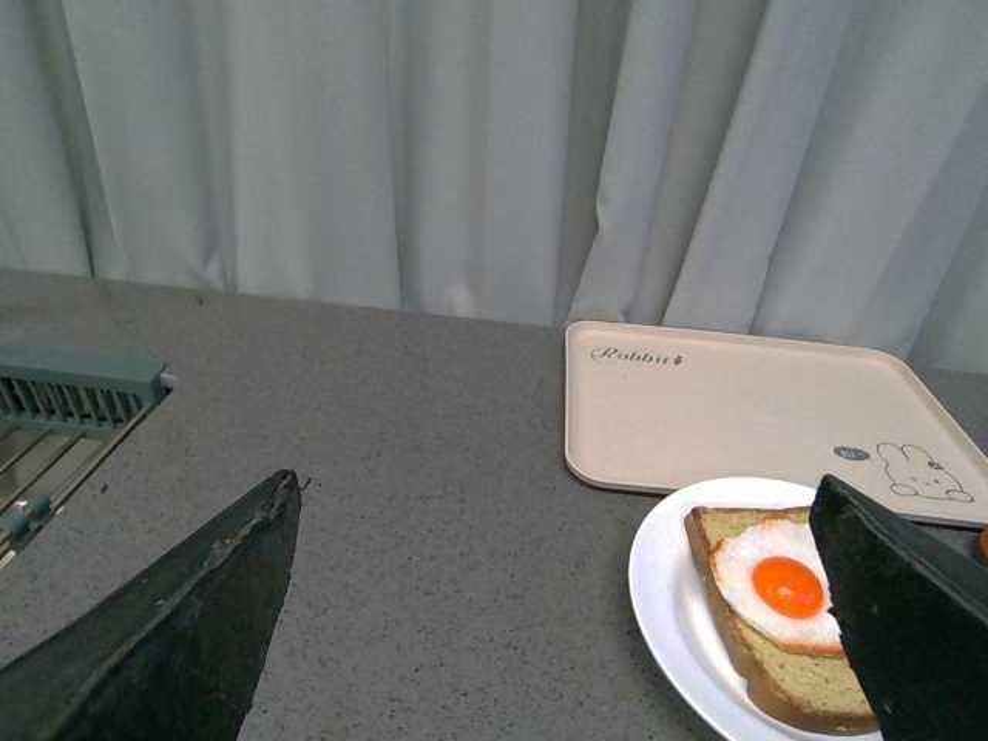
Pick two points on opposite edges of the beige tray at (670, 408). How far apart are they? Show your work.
Actual span ≈ 37.7 cm
Edges: (567, 400), (972, 443)
Apparent span = √((972 - 567)² + (443 - 400)²) = 407 px
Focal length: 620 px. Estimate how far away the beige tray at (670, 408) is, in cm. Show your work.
Depth = focal length · actual span / apparent span = 620 · 37.7 / 407 = 57.4 cm
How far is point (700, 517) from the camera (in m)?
0.423
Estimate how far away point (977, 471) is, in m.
0.540
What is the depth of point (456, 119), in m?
0.607
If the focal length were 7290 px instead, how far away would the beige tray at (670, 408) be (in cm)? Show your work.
Depth = focal length · actual span / apparent span = 7290 · 37.7 / 407 = 675.3 cm
